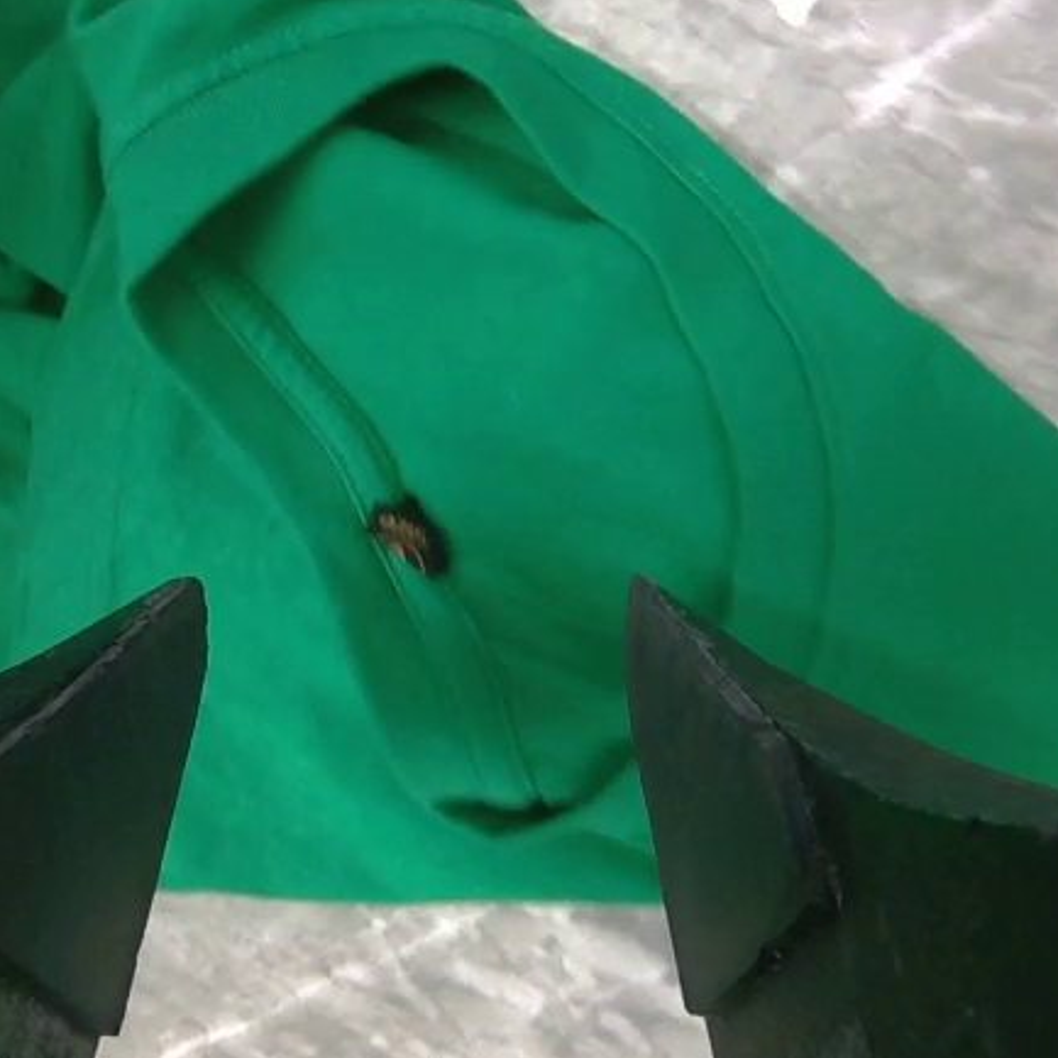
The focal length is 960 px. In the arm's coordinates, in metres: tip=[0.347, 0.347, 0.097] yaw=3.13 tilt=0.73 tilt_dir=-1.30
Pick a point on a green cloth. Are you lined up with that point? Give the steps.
Green cloth: pixel (226, 233)
Where the gripper would land if it went straight down: (491, 523)
Error right in the image ≈ -0.054 m
Error up in the image ≈ 0.061 m
Image right, in the arm's axes = (cos(yaw), sin(yaw)) = (cos(3.13), sin(3.13)) = (-1.000, 0.012)
Image up, in the arm's axes = (-sin(yaw), cos(yaw)) = (-0.012, -1.000)
Move = error right · image right + error up · image up = -0.054 · (-1.000, 0.012) + 0.061 · (-0.012, -1.000) = (0.053, -0.062) m
New position = tip + move = (0.347, 0.347) + (0.053, -0.062) = (0.400, 0.285) m
Length of the move = √(0.053² + (-0.062)²) = 0.082 m
Lined up (within 0.02 m)? 0.082 ≥ 0.02, so no
